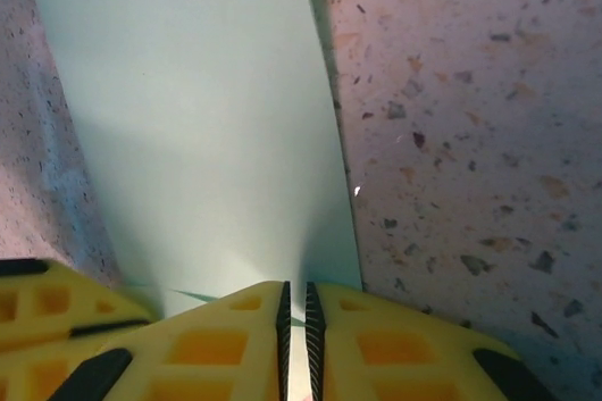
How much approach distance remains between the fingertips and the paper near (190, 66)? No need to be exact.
For the fingertips to be even with the paper near (190, 66), the arm must advance 1 inch.
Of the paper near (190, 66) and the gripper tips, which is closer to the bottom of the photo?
The gripper tips are closer to the bottom edge than the paper near (190, 66).
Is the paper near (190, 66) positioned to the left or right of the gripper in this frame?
In the photo, the paper near (190, 66) is found to the left of the gripper.
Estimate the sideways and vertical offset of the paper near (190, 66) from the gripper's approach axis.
The sideways and vertical offset from the gripper's axis to the paper near (190, 66) is 1.0 inches left and 1.7 inches up.
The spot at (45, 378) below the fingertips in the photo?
Yes.
